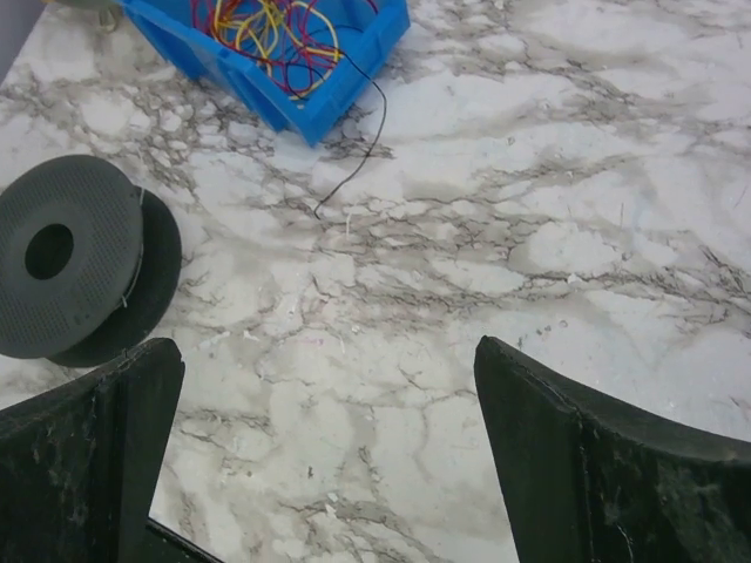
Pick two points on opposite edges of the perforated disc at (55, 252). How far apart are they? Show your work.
Physical size ≈ 19.6 cm
Edge pixels: (1, 353), (104, 161)
Size in the image = sqrt((104 - 1)^2 + (353 - 161)^2) = 218 px
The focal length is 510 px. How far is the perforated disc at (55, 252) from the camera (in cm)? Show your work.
Depth = focal length * physical size / size in the image = 510 * 19.6 / 218 = 45.9 cm
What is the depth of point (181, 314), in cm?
48.5
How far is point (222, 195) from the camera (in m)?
0.511
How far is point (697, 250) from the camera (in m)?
0.379
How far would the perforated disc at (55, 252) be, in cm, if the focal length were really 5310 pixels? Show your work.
Depth = focal length * physical size / size in the image = 5310 * 19.6 / 218 = 477.4 cm
